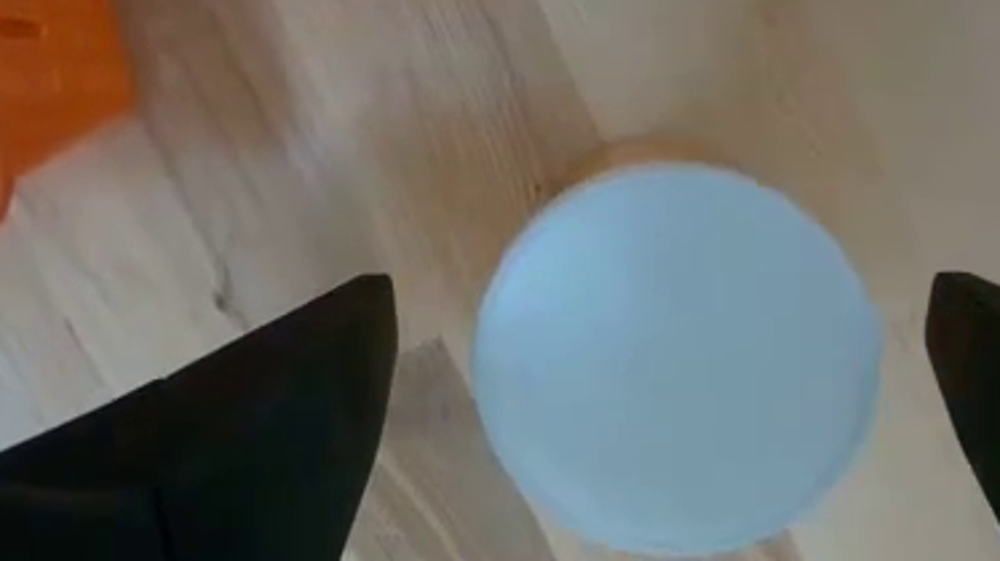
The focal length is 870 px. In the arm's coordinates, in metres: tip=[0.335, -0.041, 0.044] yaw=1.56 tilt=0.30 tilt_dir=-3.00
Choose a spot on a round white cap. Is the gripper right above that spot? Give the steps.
Round white cap: pixel (677, 351)
Going straight down, the gripper lands at: (672, 314)
Offset right in the image ≈ 0.000 m
Offset up in the image ≈ -0.001 m
Image right, in the arm's axes = (cos(yaw), sin(yaw)) = (cos(1.56), sin(1.56)) = (0.011, 1.000)
Image up, in the arm's axes = (-sin(yaw), cos(yaw)) = (-1.000, 0.011)
Move = offset right · image right + offset up · image up = 0.000 · (0.011, 1.000) + (-0.001) · (-1.000, 0.011) = (0.001, 0.000) m
New position = tip + move = (0.335, -0.041) + (0.001, 0.000) = (0.336, -0.041) m
Distance to move = √(0.001² + 0.000²) = 0.001 m
Lined up (within 0.02 m)? 0.001 < 0.02, so yes
